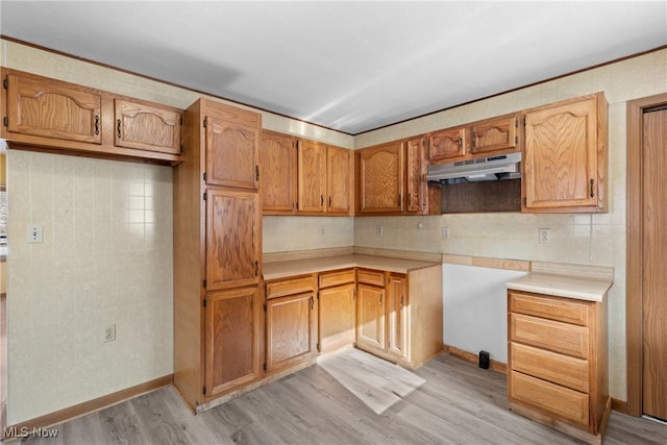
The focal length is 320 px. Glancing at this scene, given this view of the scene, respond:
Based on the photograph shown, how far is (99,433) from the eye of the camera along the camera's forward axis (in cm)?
203

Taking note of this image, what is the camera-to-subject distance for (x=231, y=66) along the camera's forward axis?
2.33 m

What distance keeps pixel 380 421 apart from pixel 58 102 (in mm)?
2932

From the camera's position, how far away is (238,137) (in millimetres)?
2416

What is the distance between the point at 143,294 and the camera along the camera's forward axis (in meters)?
2.49

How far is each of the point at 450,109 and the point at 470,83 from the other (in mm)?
543

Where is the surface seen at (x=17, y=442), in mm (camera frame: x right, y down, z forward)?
(-1934, 1344, 1927)

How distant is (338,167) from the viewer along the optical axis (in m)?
3.68

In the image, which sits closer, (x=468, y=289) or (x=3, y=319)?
(x=468, y=289)

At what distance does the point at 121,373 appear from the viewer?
93.9 inches

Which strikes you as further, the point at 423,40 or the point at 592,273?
the point at 592,273

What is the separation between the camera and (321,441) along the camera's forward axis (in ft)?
6.45

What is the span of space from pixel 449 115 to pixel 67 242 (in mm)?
3377

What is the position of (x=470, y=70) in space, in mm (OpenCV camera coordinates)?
(1036, -1151, 2383)

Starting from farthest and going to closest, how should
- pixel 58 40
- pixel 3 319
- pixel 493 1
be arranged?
1. pixel 3 319
2. pixel 58 40
3. pixel 493 1

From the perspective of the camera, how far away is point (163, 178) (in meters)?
2.57

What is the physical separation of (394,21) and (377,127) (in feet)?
6.65

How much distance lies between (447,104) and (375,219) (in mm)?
1516

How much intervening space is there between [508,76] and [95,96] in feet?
9.82

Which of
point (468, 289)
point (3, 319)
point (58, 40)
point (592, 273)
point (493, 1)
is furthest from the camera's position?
point (3, 319)

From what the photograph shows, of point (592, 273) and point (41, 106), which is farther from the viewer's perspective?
point (592, 273)

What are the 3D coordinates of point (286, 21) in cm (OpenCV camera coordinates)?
(-27, -114, 179)

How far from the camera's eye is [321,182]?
3.50 meters
